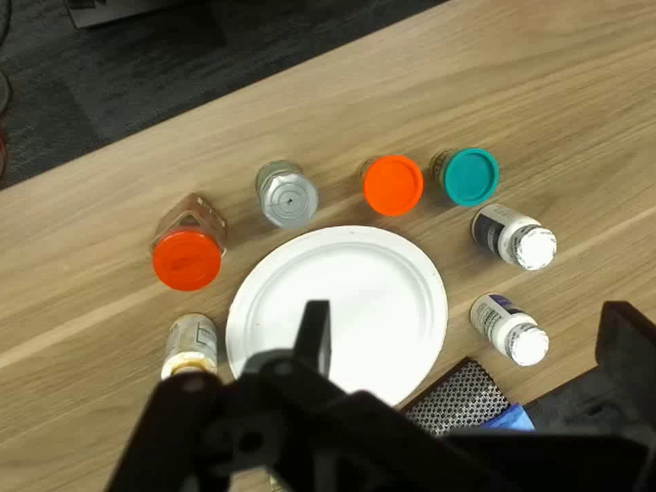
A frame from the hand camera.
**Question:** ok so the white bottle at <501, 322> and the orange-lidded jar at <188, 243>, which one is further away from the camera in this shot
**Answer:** The white bottle

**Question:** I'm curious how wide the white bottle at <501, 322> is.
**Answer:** 4.4 cm

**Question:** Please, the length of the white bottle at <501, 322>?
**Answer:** 8.9 cm

